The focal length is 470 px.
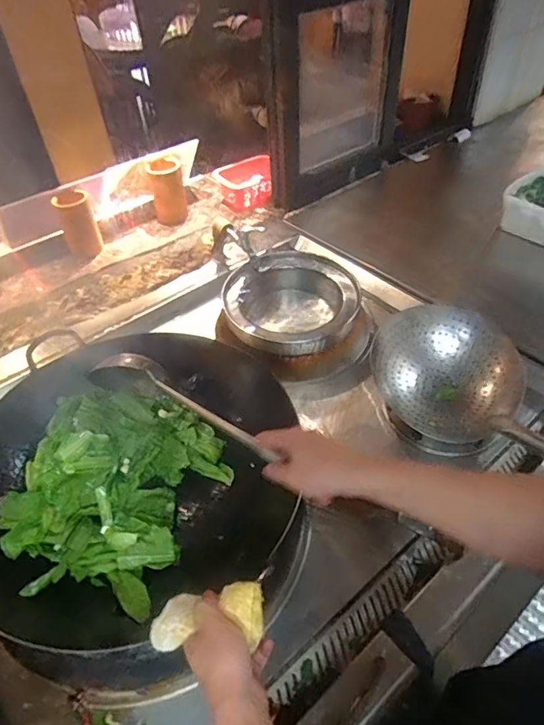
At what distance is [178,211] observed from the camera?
4.964 feet

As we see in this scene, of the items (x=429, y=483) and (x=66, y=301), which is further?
(x=66, y=301)

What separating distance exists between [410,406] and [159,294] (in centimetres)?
66.2

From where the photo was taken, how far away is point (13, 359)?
1043mm

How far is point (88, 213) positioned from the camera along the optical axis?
1.347 meters

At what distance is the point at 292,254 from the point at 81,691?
96.0 cm

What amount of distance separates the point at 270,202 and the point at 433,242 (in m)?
0.526

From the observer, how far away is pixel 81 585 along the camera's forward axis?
2.156 ft

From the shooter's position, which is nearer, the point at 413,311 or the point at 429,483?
the point at 429,483

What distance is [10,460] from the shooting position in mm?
731

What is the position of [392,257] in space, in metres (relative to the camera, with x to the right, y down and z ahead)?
(0.352, -0.307, 1.388)

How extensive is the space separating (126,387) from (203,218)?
86.6 cm

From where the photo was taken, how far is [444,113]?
6.480ft

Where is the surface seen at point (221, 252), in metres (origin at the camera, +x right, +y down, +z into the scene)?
(-0.139, -0.304, 1.305)

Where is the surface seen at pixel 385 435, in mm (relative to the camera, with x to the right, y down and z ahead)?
(220, 142, 917)

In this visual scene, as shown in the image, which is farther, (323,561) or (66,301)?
(66,301)

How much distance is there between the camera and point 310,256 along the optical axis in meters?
1.189

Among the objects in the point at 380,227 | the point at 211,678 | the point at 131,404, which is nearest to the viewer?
the point at 211,678

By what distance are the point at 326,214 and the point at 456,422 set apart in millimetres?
811

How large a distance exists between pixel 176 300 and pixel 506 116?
68.72 inches

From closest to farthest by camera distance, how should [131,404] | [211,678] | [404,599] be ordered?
[211,678], [404,599], [131,404]

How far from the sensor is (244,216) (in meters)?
1.427

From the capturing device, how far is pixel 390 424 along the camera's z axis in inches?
36.51
